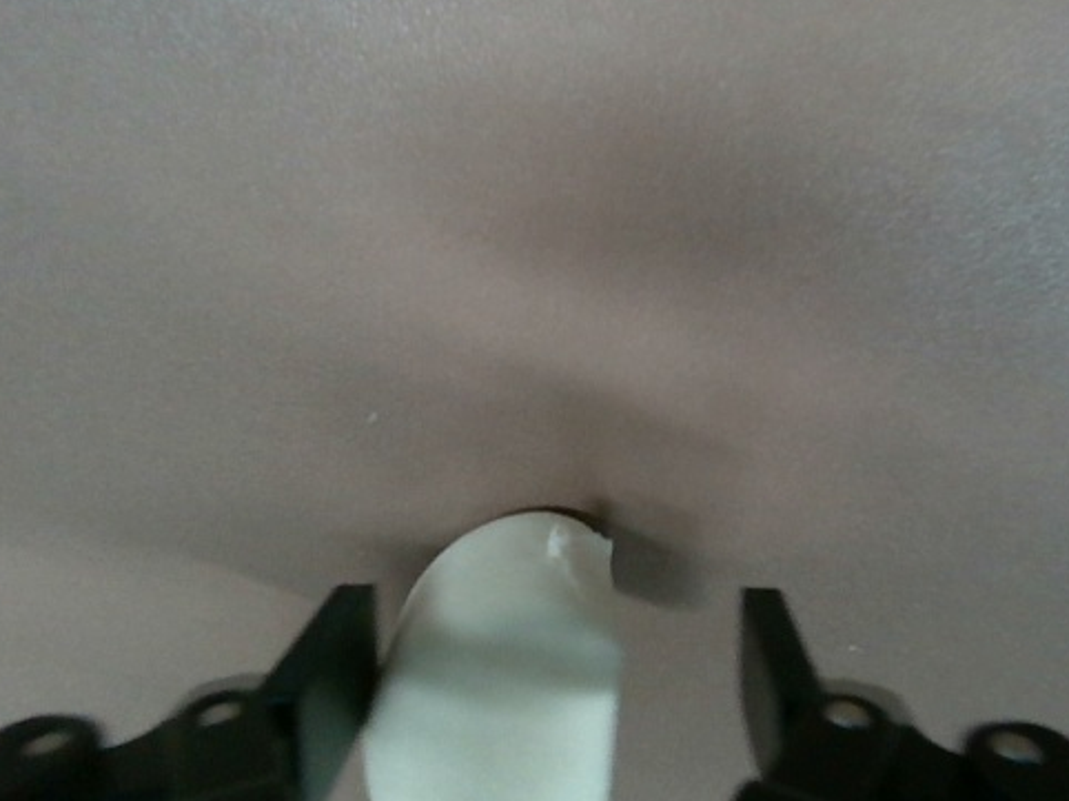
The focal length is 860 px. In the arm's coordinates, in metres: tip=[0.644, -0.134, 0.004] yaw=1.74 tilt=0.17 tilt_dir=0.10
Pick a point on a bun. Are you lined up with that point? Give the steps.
Bun: pixel (504, 700)
Where the gripper would land: (556, 656)
Offset right in the image ≈ -0.006 m
Offset up in the image ≈ 0.015 m (measured in the arm's xy plane; from this camera angle, the point appears below the landing spot)
Image right, in the arm's axes = (cos(yaw), sin(yaw)) = (cos(1.74), sin(1.74)) = (-0.168, 0.986)
Image up, in the arm's axes = (-sin(yaw), cos(yaw)) = (-0.986, -0.168)
Move = offset right × image right + offset up × image up = -0.006 × (-0.168, 0.986) + 0.015 × (-0.986, -0.168) = (-0.014, -0.008) m
New position = tip + move = (0.644, -0.134) + (-0.014, -0.008) = (0.630, -0.142) m
Distance to move = √((-0.014)² + (-0.008)²) = 0.016 m
Lined up (within 0.02 m)? 0.016 < 0.02, so yes
